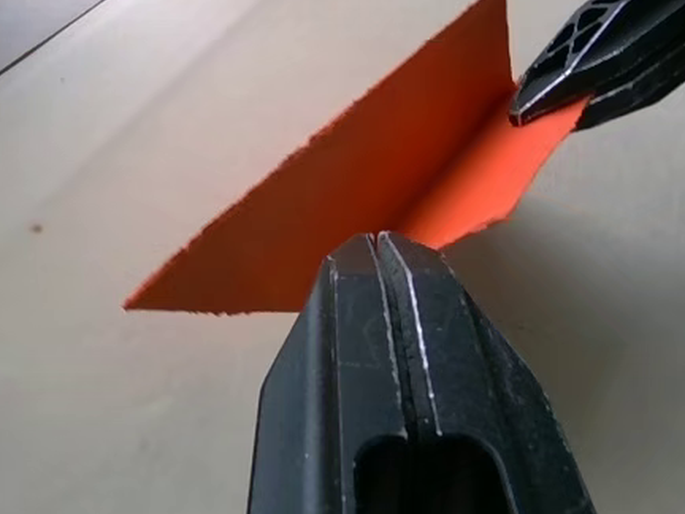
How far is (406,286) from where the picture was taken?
74 mm

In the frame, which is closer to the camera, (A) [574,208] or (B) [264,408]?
(B) [264,408]

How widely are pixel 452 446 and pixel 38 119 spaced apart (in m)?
0.222

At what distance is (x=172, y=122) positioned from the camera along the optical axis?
239 mm

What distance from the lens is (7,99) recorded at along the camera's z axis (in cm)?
23.3

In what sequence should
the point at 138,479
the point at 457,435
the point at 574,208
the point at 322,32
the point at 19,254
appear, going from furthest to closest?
the point at 322,32 > the point at 574,208 > the point at 19,254 > the point at 138,479 > the point at 457,435

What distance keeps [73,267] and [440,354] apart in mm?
159

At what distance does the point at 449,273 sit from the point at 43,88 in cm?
22.0

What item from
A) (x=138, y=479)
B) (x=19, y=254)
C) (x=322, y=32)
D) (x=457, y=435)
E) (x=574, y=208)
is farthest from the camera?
(x=322, y=32)

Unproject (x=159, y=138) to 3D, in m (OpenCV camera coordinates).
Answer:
(-0.069, -0.045, 0.232)

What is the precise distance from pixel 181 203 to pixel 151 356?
0.059 metres

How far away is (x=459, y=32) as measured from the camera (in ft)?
0.570

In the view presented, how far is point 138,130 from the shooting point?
0.765ft

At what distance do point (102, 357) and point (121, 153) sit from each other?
0.272 ft

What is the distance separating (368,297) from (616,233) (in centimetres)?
18.6

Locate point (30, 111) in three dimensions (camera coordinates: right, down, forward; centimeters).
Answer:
(-11.9, -5.5, 23.1)

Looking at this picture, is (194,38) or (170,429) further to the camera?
(194,38)

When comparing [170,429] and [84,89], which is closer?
[170,429]

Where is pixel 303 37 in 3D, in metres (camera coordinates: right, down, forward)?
(-0.018, -0.102, 0.284)

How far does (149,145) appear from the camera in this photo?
9.05 inches

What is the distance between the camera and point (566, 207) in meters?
0.236

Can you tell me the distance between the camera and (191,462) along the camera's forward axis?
163mm

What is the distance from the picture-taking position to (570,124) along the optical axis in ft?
0.527
